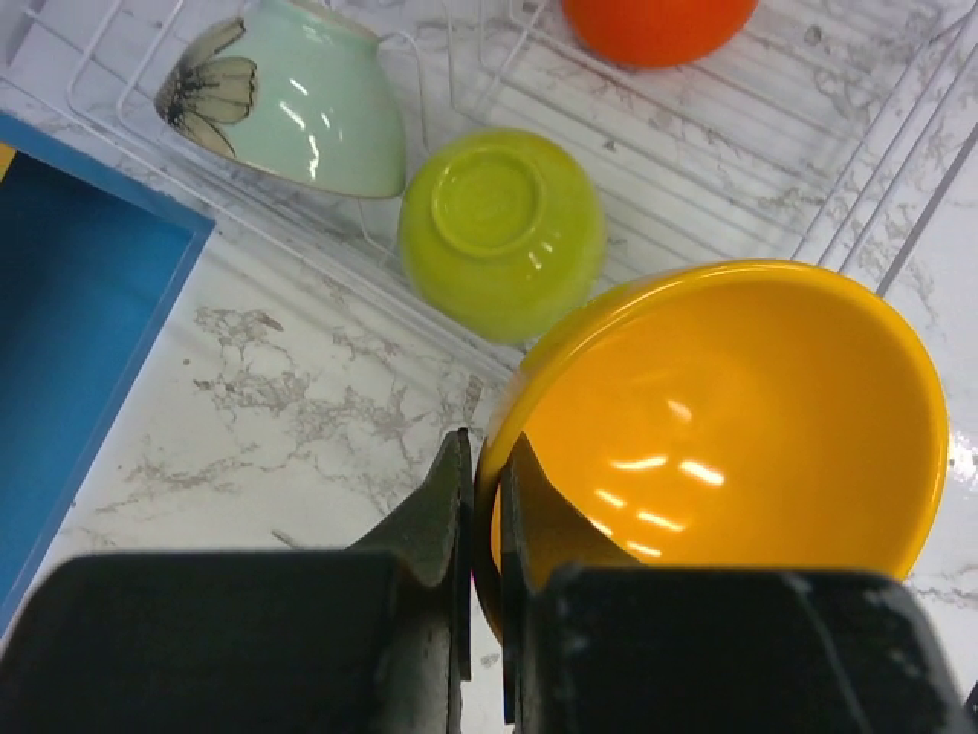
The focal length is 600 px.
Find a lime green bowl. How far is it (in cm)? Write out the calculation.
Location: (500, 233)
Edges: (433, 304), (575, 161)
Span in the image = √((575 - 433)² + (304 - 161)²) = 202 px
Physical span ≈ 9.6 cm
Distance = focal length · physical span / span in the image = 600 · 9.6 / 202 = 28.5 cm
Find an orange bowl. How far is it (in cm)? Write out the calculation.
Location: (633, 31)
Edges: (578, 33), (734, 33)
Span in the image = 734 - 578 = 156 px
Physical span ≈ 8.1 cm
Distance = focal length · physical span / span in the image = 600 · 8.1 / 156 = 31.2 cm
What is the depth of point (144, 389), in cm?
38.0
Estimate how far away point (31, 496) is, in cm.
37.4
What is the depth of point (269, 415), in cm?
36.6
